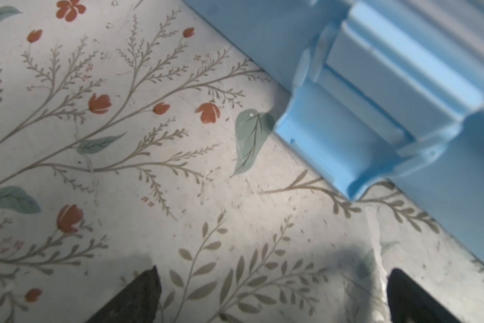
- I need the width of the blue latch at pixel (380,105). Give it in centimeters.
- about 5 centimetres
- Estimate the camera's range to the blue latch at pixel (380,105). Give it in centimeters.
- about 7 centimetres
